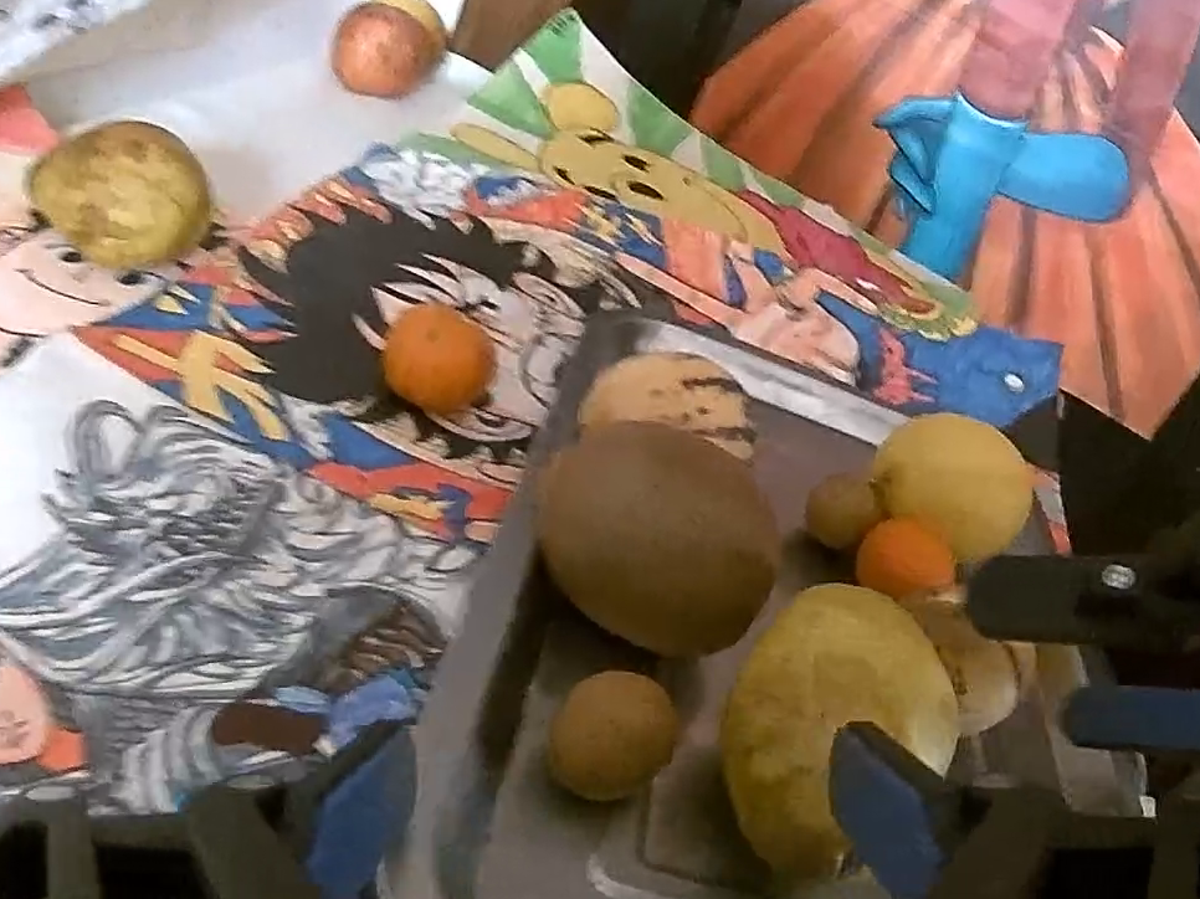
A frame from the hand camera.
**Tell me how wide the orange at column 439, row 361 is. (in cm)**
Around 3.5 cm across.

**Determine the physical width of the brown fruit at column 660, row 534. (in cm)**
About 6.4 cm across.

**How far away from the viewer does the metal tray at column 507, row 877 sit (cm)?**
17.3 cm.

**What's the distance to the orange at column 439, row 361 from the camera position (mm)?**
Roughly 270 mm.

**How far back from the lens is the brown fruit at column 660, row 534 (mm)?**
Looks like 221 mm.

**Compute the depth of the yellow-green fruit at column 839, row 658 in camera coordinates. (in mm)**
It's 191 mm away.

